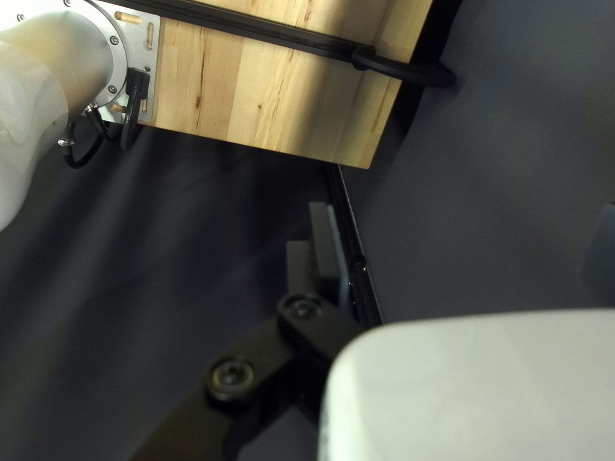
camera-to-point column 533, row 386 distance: 2.7 inches.
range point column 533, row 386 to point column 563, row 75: 17.4 inches.
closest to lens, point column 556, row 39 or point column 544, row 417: Point column 544, row 417.
